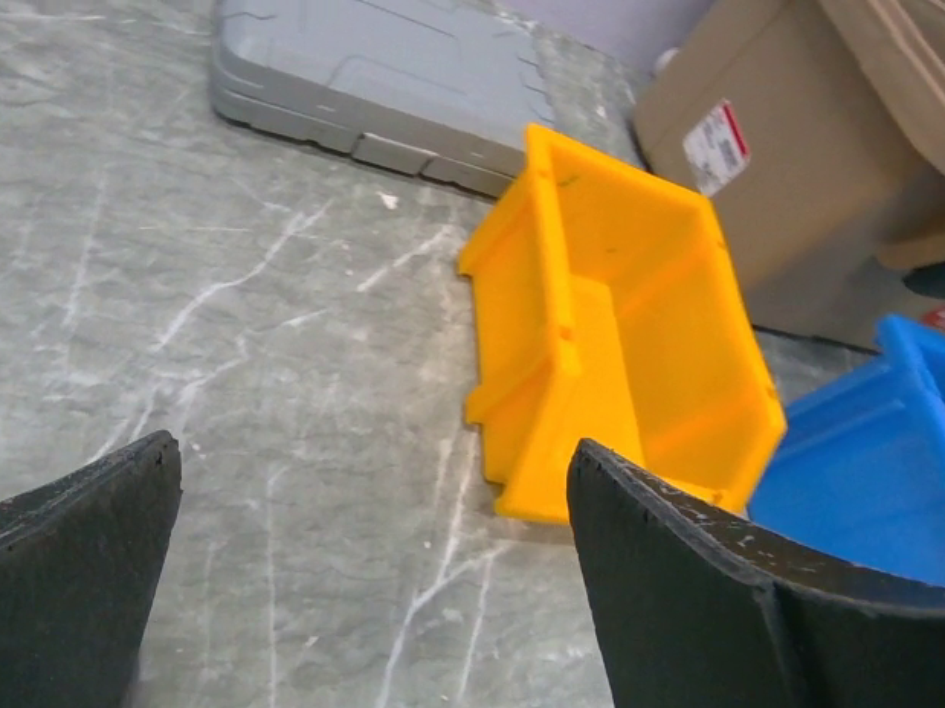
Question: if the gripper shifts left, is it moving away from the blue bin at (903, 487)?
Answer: Yep.

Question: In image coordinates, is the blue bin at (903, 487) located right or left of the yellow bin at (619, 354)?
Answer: right

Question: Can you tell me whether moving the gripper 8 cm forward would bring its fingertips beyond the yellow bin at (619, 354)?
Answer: Nope.

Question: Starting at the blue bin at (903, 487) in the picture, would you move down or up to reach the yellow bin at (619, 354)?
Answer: up

